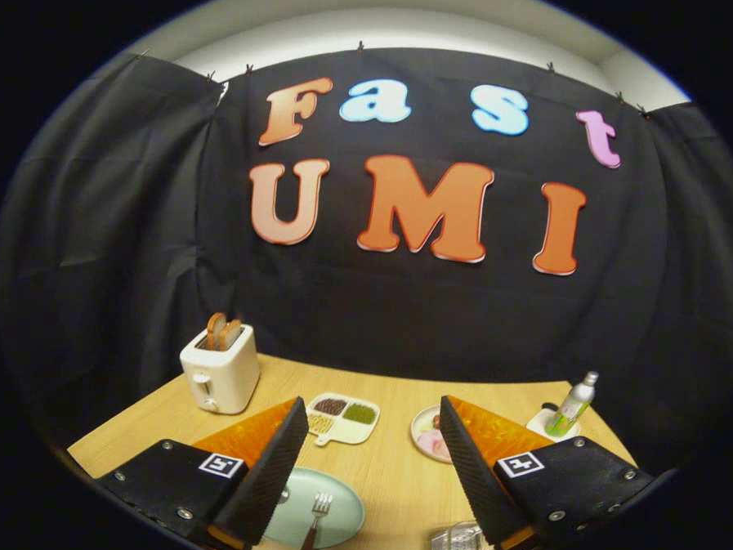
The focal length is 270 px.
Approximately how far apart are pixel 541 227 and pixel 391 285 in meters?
0.472

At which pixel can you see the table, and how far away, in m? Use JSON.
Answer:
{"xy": [395, 467], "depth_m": 0.354}

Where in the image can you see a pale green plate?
(337, 512)

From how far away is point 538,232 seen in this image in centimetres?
62.3

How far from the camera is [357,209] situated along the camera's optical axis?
2.362ft

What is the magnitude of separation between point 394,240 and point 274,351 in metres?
0.623

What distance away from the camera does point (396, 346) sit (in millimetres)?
781

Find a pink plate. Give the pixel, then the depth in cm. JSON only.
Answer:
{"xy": [429, 437], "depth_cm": 42.6}

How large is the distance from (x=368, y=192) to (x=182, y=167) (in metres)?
0.761

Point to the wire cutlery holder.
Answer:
(456, 544)

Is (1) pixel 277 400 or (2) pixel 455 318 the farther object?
(2) pixel 455 318

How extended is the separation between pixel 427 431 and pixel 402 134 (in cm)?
84.0

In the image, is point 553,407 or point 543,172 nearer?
point 553,407

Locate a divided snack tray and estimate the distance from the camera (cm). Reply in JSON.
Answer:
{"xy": [341, 417], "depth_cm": 50.2}

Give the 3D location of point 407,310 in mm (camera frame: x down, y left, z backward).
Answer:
(117, -116, -749)

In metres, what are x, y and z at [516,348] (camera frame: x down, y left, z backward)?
(0.254, -0.459, -0.703)

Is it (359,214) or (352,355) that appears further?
(352,355)

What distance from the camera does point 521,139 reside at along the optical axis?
573 mm

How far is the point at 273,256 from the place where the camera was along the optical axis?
81.3 centimetres

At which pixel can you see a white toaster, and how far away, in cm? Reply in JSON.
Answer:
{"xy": [221, 373], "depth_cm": 44.3}

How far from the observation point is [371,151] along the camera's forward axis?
0.676 metres

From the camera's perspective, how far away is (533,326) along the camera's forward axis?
0.678 meters

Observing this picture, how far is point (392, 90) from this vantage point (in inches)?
24.47
